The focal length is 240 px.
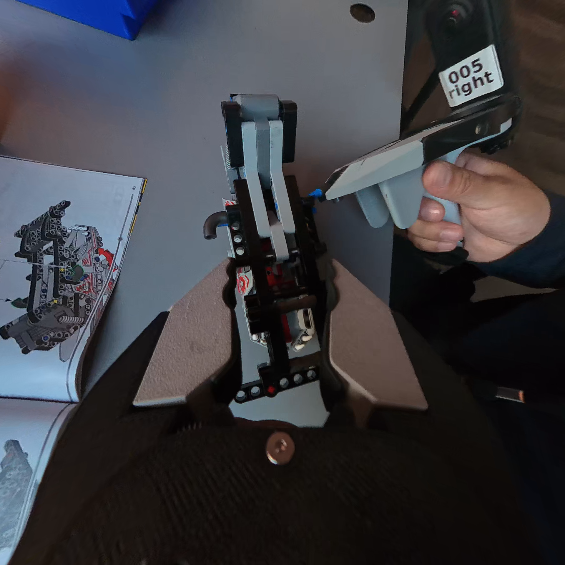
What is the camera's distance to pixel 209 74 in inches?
10.33

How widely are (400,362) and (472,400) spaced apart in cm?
1.8

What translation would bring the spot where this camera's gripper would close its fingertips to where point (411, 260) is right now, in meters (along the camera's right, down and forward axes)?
(0.190, -0.017, 0.196)

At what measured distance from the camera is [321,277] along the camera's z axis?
6.86 inches

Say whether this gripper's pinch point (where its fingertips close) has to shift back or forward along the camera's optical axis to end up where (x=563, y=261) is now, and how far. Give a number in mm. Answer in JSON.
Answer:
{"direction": "forward", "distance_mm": 48}

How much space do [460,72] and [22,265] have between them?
0.378 m

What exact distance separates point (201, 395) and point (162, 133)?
0.268 m

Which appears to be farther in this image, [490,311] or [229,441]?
[490,311]

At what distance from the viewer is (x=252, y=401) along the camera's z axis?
188mm

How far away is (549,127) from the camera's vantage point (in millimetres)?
1346

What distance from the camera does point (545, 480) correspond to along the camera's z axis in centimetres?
14.6

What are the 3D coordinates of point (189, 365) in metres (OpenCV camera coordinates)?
(-0.028, 0.025, 0.071)

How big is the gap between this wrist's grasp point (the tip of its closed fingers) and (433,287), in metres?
0.281

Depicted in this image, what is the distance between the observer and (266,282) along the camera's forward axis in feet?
0.457

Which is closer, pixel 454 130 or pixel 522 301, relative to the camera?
pixel 454 130

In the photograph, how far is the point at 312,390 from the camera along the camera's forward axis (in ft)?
0.643

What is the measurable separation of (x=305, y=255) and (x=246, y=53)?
11.33 inches

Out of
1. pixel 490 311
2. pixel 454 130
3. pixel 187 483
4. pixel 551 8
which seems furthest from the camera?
pixel 551 8

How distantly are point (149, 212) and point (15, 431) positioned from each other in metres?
0.178

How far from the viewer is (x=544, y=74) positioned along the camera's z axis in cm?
145.5

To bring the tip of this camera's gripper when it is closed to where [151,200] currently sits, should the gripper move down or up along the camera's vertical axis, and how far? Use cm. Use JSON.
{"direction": "up", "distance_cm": 6.1}

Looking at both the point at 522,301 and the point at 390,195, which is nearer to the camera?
the point at 390,195

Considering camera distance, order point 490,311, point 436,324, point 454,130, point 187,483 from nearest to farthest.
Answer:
point 187,483 < point 454,130 < point 490,311 < point 436,324

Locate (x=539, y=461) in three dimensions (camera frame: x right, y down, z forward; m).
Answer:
(0.164, 0.114, 0.151)

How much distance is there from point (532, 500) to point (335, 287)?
0.190 metres

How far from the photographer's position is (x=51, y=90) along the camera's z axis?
9.17 inches

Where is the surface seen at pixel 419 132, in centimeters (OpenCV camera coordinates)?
(10.3, -11.3, 17.8)
